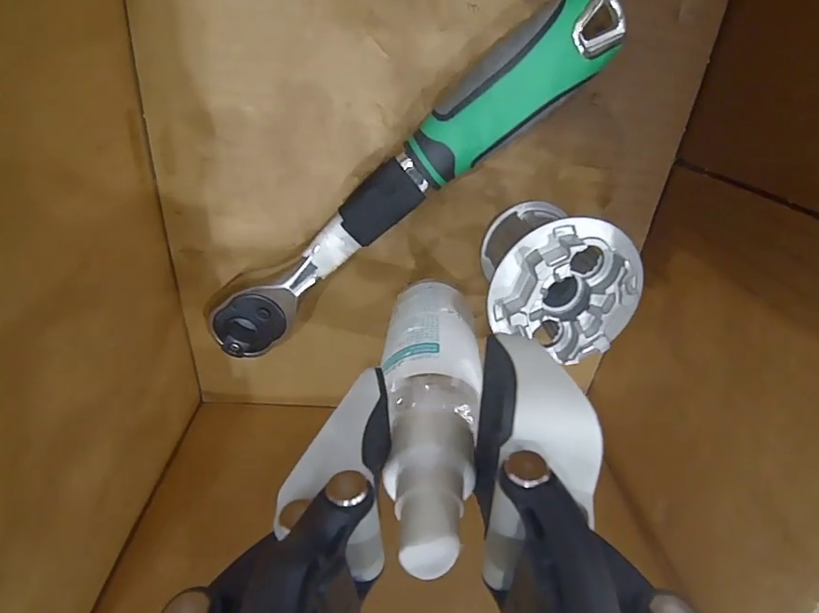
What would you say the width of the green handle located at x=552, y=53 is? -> 3.0 centimetres wide.
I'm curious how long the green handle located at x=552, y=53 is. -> 8.8 centimetres or so.
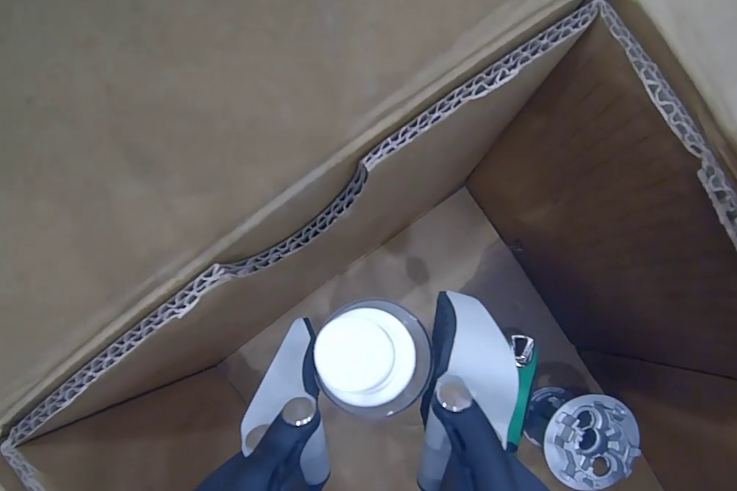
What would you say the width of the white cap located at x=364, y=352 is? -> 2.7 centimetres wide.
